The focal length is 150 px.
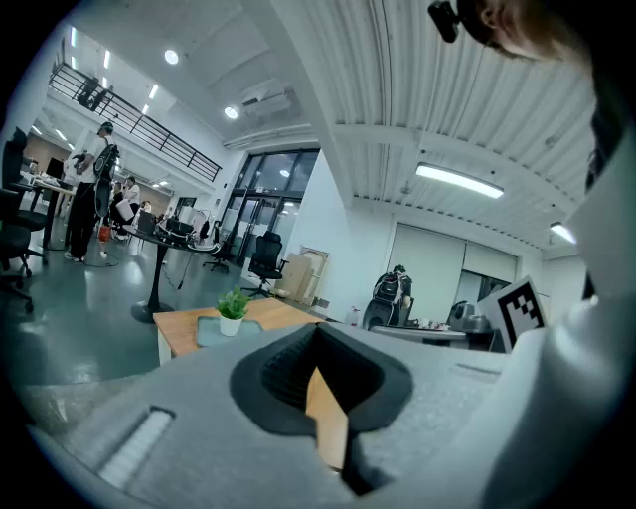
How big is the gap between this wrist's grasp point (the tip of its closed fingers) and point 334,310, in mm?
3228

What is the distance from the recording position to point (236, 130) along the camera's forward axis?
4725 millimetres

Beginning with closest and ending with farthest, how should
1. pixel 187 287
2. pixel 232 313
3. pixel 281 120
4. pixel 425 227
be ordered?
1. pixel 232 313
2. pixel 187 287
3. pixel 425 227
4. pixel 281 120

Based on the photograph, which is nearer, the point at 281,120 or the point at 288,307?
the point at 288,307

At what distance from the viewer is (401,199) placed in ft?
9.051

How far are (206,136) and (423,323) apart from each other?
907.9 cm

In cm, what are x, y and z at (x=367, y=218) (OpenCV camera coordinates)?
(110.7, -75.5, 322.9)

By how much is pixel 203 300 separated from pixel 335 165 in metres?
2.648

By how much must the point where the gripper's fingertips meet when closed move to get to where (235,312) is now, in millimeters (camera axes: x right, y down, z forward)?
(-379, 220, 487)

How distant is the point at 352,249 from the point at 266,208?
310.7cm

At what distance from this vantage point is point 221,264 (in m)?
3.371

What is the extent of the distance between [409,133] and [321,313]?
329.7 centimetres

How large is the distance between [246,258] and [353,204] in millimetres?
2916

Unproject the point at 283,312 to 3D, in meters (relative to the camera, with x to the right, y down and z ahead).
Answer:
(-0.262, 0.469, 1.091)

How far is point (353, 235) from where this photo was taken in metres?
3.269

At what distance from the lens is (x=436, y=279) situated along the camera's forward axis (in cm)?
270.1

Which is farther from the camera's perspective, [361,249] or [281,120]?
[281,120]

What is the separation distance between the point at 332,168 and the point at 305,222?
173.5 cm

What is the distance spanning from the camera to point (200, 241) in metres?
4.473

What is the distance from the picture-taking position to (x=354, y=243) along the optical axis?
323.0 cm

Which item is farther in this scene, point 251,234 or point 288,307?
point 251,234

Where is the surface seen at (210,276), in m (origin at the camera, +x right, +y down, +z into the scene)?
(-2.147, 0.502, 2.601)

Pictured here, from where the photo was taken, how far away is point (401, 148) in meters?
1.582

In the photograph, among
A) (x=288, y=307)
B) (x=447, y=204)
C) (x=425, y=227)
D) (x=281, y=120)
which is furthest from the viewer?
(x=281, y=120)

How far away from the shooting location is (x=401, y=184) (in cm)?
230.8

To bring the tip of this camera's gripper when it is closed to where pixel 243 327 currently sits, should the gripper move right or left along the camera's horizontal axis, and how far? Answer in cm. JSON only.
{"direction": "left", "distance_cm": 40.3}

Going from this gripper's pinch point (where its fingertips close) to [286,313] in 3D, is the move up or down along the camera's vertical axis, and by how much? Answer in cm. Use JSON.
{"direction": "down", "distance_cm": 42.6}
